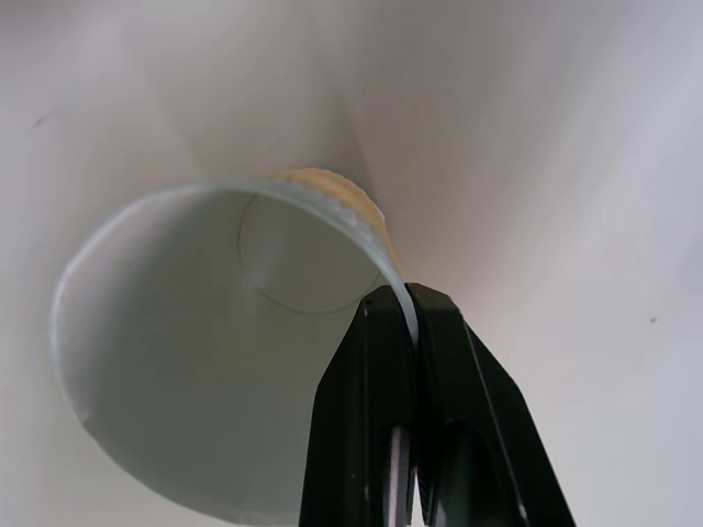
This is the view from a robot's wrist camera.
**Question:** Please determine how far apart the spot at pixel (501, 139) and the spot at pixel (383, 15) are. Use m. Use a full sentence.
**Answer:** A string stretched from the spot at pixel (501, 139) to the spot at pixel (383, 15) would measure 0.055 m.

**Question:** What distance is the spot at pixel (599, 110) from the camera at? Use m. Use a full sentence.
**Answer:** In this image, the depth of the spot at pixel (599, 110) is roughly 0.142 m.

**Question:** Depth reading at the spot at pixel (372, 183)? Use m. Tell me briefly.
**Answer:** The spot at pixel (372, 183) sits 0.153 m from the camera.

